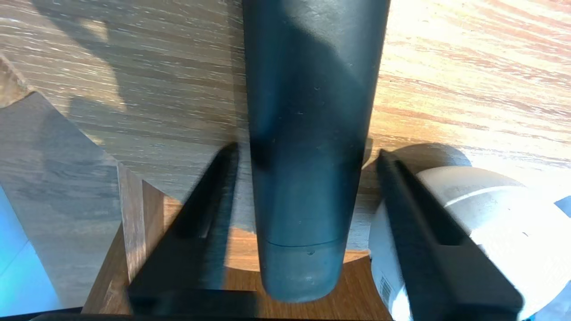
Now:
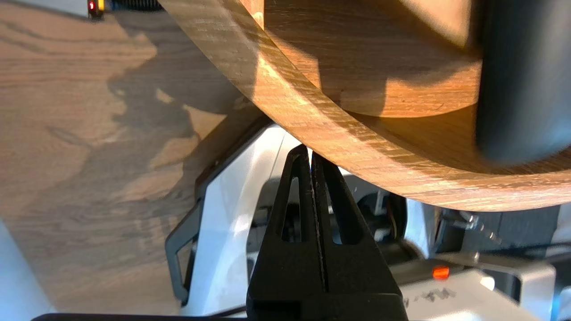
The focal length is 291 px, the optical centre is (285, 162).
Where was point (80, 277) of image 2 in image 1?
[56, 222]
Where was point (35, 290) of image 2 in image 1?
[14, 227]
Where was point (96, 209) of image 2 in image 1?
[76, 167]
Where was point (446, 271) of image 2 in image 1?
hidden
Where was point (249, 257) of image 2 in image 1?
hidden
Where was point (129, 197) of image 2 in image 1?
[107, 163]
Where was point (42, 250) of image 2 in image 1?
[24, 194]
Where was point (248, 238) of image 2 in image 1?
hidden
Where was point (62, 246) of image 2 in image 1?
[42, 194]
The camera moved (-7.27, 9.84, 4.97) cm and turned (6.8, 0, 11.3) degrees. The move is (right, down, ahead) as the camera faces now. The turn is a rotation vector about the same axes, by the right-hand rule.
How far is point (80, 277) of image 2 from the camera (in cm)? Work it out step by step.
In image 1: (56, 222)
Lens distortion: small
With the camera's turn undone = (56, 222) rotated by (-6.8, 0, -11.3) degrees = (67, 305)
Disparity in y = 305 - 277 = 28 px
Pixels from centre = 305 - 162 = 143 px
Depth = (focal length * move down - pixels from centre * move ahead) / disparity = (291 * 9.84 - 143 * 4.97) / 28 = (2863.44 - 710.71) / 28 = 2152.73 / 28 = 76.9 cm
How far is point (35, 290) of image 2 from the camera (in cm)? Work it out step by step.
In image 1: (14, 227)
Lens distortion: small
With the camera's turn undone = (14, 227) rotated by (-6.8, 0, -11.3) degrees = (24, 319)
Disparity in y = 319 - 290 = 29 px
Pixels from centre = 319 - 162 = 157 px
Depth = (focal length * move down - pixels from centre * move ahead) / disparity = (291 * 9.84 - 157 * 4.97) / 29 = (2863.44 - 780.29) / 29 = 2083.15 / 29 = 71.8 cm
